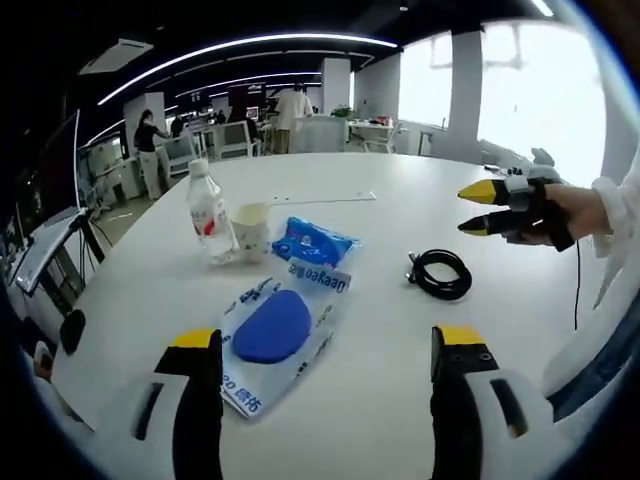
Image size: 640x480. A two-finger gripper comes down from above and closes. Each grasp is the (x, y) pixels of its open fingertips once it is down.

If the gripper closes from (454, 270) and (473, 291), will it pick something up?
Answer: No

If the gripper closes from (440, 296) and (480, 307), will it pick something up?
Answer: No

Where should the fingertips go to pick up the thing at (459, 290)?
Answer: [[443, 275], [479, 287]]

